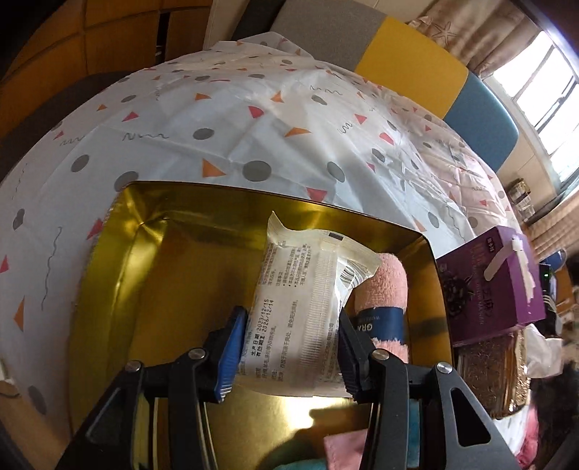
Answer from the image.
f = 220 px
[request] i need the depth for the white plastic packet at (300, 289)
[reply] It's about 4.7 inches away.
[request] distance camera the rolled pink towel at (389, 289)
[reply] That's 6.3 inches.
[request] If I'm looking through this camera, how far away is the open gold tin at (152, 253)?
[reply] It's roughly 6.4 inches from the lens.
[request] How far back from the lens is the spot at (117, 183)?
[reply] I'd estimate 7.0 inches.
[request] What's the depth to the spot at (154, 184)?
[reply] Depth: 5.3 inches.
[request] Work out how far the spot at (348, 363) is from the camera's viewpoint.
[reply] I'd say 3.3 inches.
